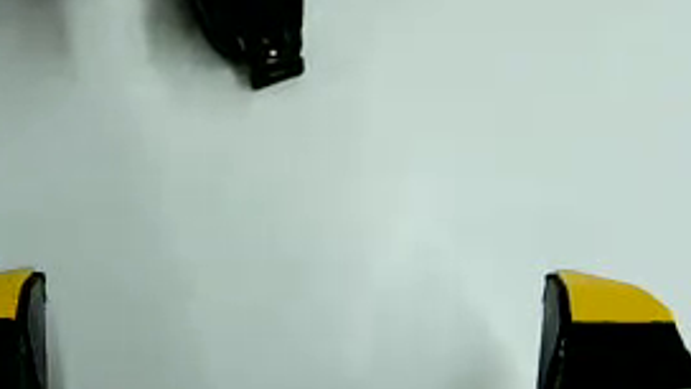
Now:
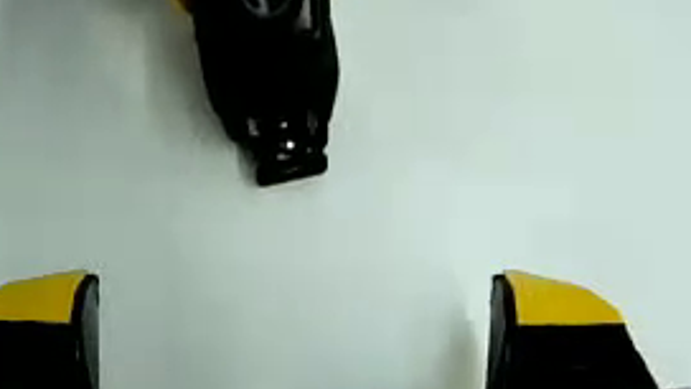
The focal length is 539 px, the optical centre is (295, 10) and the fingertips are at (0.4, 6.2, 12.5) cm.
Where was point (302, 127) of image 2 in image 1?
[280, 40]
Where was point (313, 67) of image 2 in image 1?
out of view
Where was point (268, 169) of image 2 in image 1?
[259, 73]
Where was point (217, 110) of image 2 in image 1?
[209, 40]
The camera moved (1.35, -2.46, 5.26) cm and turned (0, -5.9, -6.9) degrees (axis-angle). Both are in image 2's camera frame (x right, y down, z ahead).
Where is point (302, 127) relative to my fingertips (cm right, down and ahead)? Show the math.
Same point in image 1: (280, 40)
Lens distortion: small
Corrected for the turn = (280, 40) rotated by (0, 5.9, 6.9) degrees = (332, 41)
Shift in y = 41 − 127 = -86 px
Pixels from centre = 41 − 10 = 31 px
Depth = (focal length × move down − pixels from centre × move ahead) / shift = (539 × (-2.46) − 31 × 5.26) / (-86) = (-1325.94 − 163.06) / (-86) = -1489 / (-86) = 17.3 cm
Right of the camera = (x − centre x) × depth / focal length = (302 − 295) × 17.3 / 539 = 0.2 cm
Down from the camera = (y − centre y) × depth / focal length = (127 − 10) × 17.3 / 539 = 3.8 cm
Offset = (right, down, depth) − fingertips = (0.2, 3.8, 17.3) − (0.4, 6.2, 12.5) = (-0.2, -2.4, 4.8) cm
Between the fingers? no
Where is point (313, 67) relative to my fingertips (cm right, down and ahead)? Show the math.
Same point in image 1: out of view, so can't triangulate
Depth by eye ≈ 17.0 cm
Right of the camera = (x − centre x) × depth / focal length = (313 − 295) × 17.0 / 539 = 0.6 cm
Down from the camera = (y − centre y) × depth / focal length = (67 − 10) × 17.0 / 539 = 1.8 cm
Offset = (right, down, depth) − fingertips = (0.6, 1.8, 17.0) − (0.4, 6.2, 12.5) = (0.2, -4.4, 4.5) cm
Between the fingers? no
